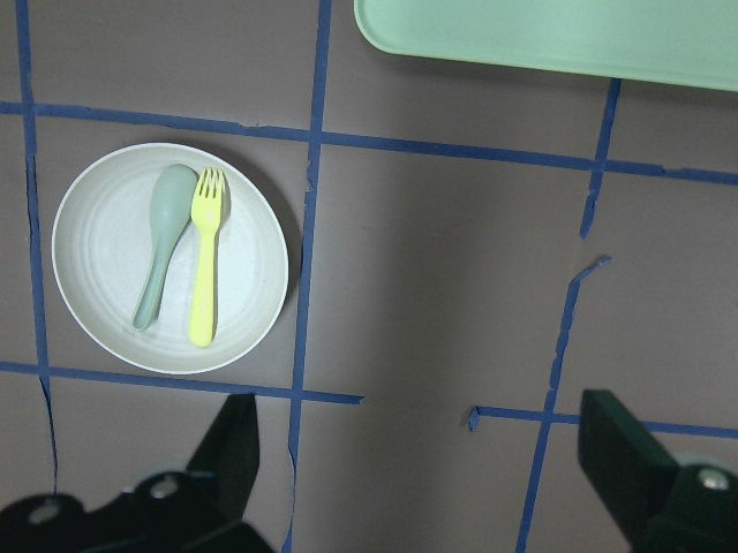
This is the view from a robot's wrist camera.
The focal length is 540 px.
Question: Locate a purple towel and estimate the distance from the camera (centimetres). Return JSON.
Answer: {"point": null, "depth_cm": null}

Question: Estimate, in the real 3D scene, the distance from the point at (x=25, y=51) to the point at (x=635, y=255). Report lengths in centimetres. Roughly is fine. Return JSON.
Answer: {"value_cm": 53}

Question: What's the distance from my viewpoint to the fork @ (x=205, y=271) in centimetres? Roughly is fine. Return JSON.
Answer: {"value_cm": 46}

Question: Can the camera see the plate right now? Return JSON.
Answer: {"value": true}

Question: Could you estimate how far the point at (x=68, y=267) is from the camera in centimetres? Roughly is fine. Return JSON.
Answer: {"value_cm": 47}

